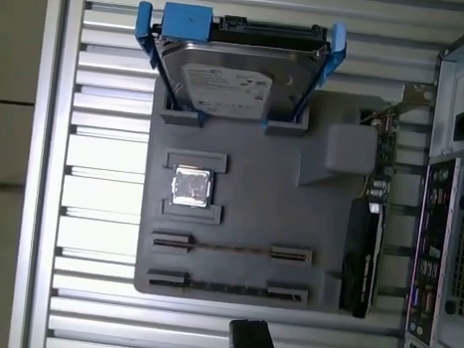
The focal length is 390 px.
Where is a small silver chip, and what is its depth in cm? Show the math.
Position in the image: (191, 182)
Edges: (172, 184), (211, 189)
Span in pixels = sqrt((211 - 172)**2 + (189 - 184)**2) = 39 px
Actual span ~ 3.5 cm
Depth = focal length * actual span / span in pixels = 390 * 3.5 / 39 = 35.0 cm
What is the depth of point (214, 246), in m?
0.364
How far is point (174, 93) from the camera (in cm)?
31.4
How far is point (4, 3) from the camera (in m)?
1.185
